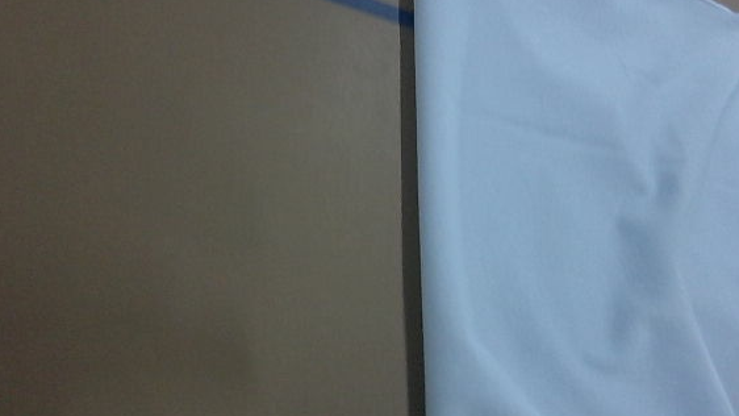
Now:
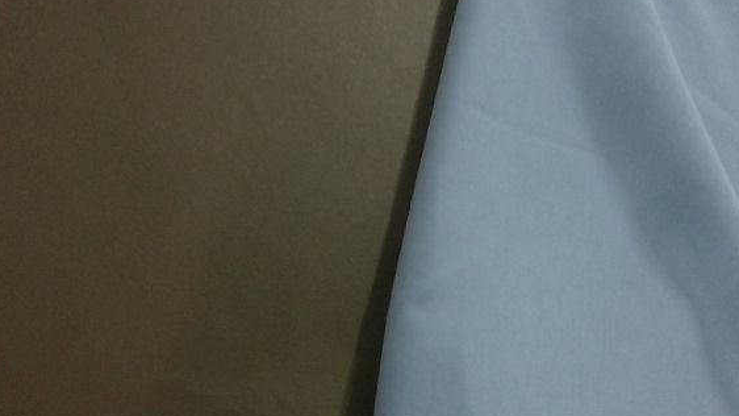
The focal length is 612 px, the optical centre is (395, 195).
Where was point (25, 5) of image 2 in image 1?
out of view
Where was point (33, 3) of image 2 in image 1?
out of view
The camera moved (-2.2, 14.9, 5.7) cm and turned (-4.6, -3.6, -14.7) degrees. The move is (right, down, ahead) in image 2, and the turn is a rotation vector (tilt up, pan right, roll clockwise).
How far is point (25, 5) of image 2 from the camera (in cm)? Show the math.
In image 1: out of view, so can't triangulate
Estimated depth: about 13.7 cm
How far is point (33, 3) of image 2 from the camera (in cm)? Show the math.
In image 1: out of view, so can't triangulate
Estimated depth: about 13.8 cm
